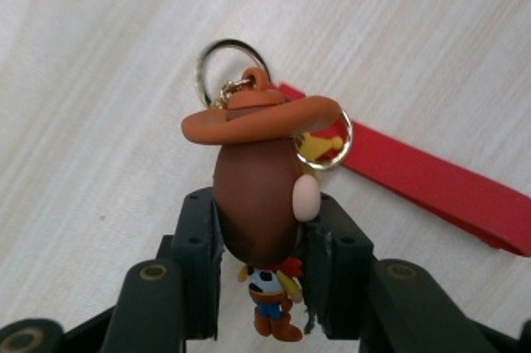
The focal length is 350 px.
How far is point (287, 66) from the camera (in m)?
0.131
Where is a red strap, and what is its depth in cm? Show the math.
Pixel: (442, 187)
Opposite edges: (432, 213), (455, 165)
Span in pixels = √((455 - 432)² + (213 - 165)²) = 53 px
Real span ≈ 1.8 cm
Depth = focal length × real span / span in pixels = 350 × 1.8 / 53 = 11.9 cm
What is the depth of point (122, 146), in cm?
13.8
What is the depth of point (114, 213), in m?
0.139
